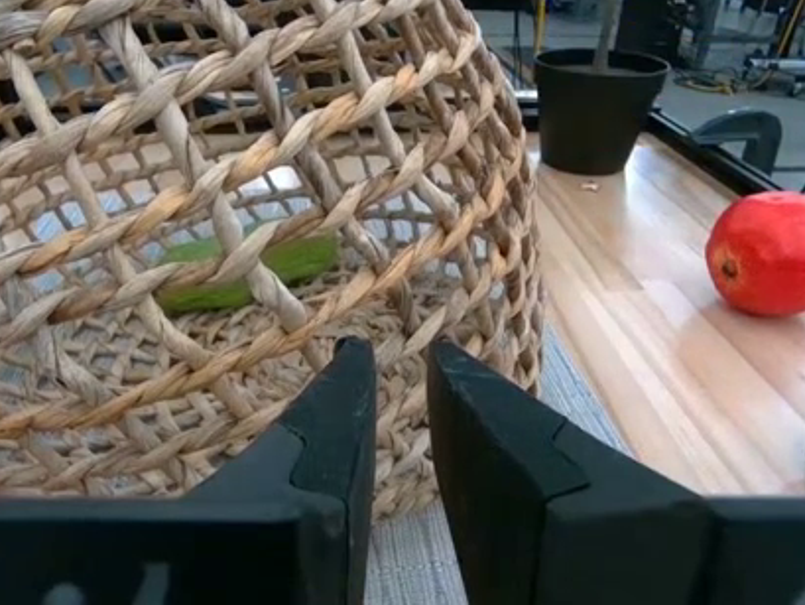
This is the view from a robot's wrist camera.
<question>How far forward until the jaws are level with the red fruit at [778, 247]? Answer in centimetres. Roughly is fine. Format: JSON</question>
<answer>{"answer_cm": 25}</answer>
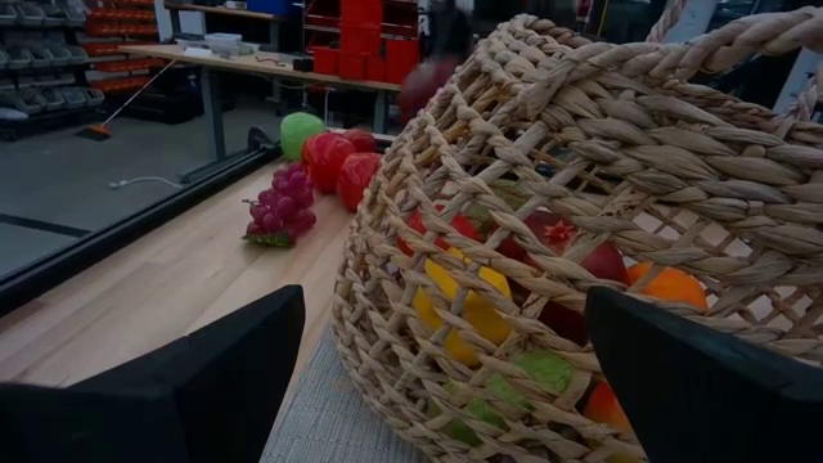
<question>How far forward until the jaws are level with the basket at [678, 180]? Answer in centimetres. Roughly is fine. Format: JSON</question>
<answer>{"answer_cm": 3}</answer>
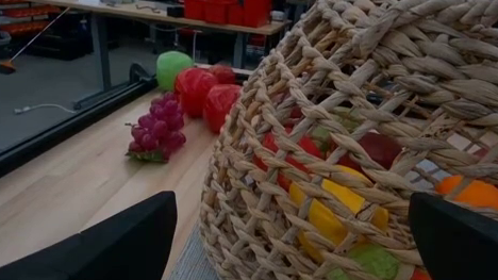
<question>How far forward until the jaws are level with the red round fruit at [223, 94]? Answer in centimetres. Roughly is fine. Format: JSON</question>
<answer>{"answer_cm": 43}</answer>
